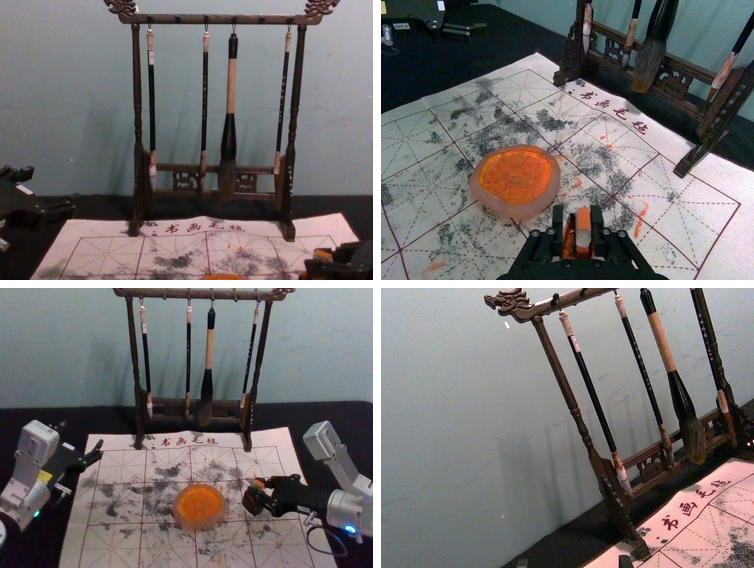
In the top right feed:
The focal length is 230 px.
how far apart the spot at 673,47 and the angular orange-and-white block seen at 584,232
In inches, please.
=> 14.3 inches
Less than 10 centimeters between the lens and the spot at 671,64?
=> Nope
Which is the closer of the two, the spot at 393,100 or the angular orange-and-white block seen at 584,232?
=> The angular orange-and-white block seen at 584,232
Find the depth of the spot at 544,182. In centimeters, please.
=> 25.2 centimeters
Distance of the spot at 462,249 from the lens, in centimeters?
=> 22.0 centimeters
